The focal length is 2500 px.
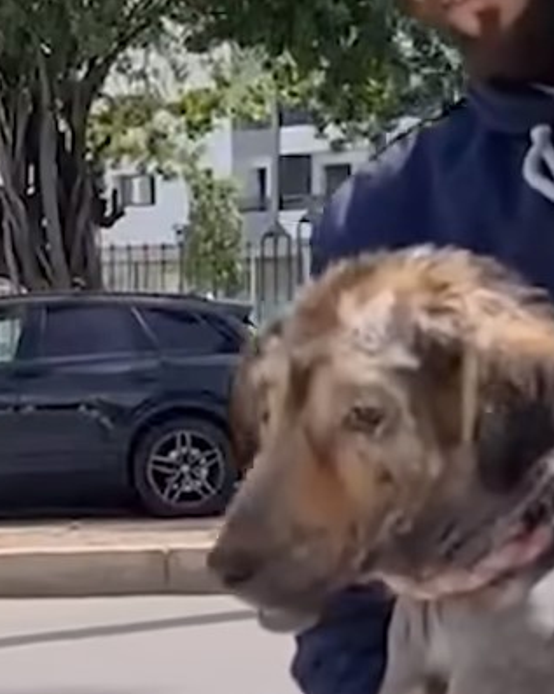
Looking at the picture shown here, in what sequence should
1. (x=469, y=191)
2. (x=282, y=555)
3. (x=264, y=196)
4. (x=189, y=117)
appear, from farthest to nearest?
(x=264, y=196) > (x=189, y=117) > (x=469, y=191) > (x=282, y=555)

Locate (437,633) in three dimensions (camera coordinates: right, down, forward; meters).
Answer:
(0.12, 0.21, 1.84)

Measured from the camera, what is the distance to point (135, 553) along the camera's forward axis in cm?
1371

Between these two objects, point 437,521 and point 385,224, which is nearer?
point 437,521

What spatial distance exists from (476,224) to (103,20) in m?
21.1

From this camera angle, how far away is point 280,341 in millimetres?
1845

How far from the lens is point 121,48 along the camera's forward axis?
2416 centimetres

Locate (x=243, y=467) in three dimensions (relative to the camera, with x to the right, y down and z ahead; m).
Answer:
(-0.03, 0.09, 1.90)

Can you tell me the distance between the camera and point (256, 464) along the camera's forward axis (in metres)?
1.82

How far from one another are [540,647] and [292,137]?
50389mm

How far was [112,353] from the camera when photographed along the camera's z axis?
17769mm

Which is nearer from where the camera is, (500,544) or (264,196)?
(500,544)

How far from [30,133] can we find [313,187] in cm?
2358

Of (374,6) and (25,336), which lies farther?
(374,6)

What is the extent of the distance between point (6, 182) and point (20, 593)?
11.7 m

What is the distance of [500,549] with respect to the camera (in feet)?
5.79

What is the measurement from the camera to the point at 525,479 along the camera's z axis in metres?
1.77

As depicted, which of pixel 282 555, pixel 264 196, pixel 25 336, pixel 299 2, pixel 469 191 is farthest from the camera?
pixel 264 196

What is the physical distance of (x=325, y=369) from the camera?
1790 millimetres

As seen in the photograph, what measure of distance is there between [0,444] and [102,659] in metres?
6.10

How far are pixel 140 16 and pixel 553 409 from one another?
73.7ft

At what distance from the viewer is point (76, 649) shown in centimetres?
1176

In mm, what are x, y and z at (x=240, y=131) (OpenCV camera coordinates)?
(-724, -4236, 49460)
